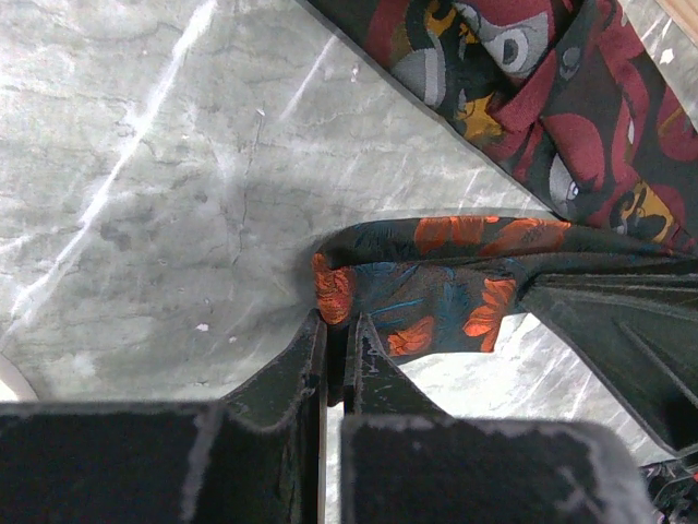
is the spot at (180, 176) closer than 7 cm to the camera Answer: No.
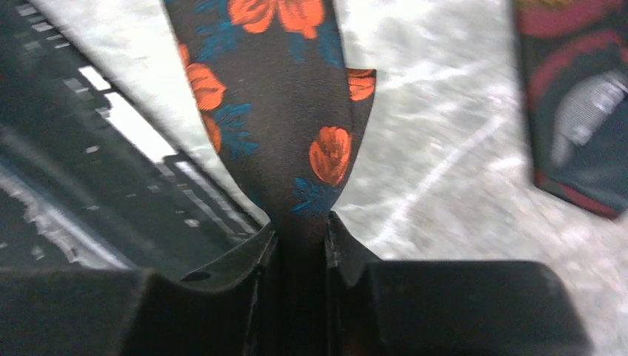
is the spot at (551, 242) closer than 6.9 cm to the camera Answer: No.
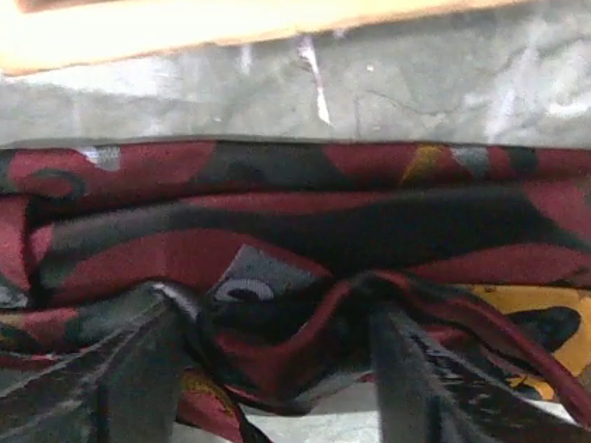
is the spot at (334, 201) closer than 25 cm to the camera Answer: Yes.
